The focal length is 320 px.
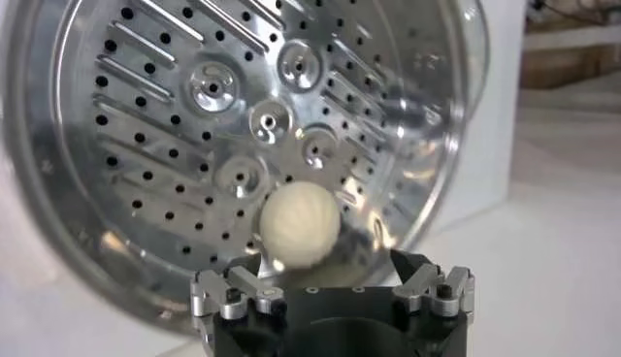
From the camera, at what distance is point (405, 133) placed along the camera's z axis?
31.5 cm

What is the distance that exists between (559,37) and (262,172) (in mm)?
1339

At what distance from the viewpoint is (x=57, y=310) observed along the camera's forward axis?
361 millimetres

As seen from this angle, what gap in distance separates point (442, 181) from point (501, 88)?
1.474ft

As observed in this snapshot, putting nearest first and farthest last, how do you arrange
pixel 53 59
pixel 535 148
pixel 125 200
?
pixel 53 59 → pixel 125 200 → pixel 535 148

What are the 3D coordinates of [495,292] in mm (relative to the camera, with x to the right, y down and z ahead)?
(287, 170, 499)

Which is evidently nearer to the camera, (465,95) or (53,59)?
(53,59)

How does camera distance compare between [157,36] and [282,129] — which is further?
[282,129]

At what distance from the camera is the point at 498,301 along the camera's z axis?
483 millimetres

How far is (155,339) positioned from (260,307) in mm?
364

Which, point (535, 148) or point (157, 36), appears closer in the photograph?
point (157, 36)

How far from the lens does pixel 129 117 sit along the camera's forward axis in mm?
217

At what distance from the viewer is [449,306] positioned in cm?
14.7

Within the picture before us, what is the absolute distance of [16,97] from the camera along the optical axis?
0.139m

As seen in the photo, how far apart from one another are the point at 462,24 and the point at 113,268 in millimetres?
294

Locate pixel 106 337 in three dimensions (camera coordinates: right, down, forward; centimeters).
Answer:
(-25.7, 19.0, 39.3)

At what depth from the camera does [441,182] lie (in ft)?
0.934

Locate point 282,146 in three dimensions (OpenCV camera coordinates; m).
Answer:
(-0.026, -0.032, 0.273)

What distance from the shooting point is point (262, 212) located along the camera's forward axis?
10.55 inches

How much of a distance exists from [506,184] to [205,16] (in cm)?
72.1

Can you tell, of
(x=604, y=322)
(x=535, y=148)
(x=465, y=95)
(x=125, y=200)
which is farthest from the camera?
(x=535, y=148)

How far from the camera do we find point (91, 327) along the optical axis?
38.3cm

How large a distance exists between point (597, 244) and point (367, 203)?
1.707ft
